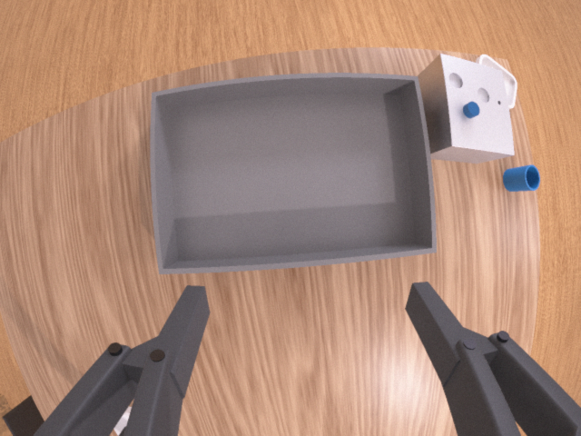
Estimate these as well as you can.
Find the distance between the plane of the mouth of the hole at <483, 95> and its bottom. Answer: 0.3 centimetres
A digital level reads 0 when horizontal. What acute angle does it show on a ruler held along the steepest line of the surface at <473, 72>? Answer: 0°
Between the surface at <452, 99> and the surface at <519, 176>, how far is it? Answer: 16.0 centimetres
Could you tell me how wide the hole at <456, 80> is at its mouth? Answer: 1.9 centimetres
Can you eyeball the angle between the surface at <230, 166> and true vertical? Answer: 90°
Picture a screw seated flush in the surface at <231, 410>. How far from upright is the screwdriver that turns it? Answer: 0°
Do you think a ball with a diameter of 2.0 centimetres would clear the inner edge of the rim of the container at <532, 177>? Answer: yes
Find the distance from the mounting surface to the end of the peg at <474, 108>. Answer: 1.0 centimetres
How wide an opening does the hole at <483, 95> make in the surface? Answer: 1.8 centimetres
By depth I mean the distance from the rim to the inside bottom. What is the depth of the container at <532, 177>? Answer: 4.4 centimetres
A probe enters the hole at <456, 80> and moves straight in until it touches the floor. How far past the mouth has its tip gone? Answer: 0.4 centimetres
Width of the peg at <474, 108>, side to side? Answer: 1.6 centimetres
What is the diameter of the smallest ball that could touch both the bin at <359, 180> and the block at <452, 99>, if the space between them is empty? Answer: 1.2 centimetres
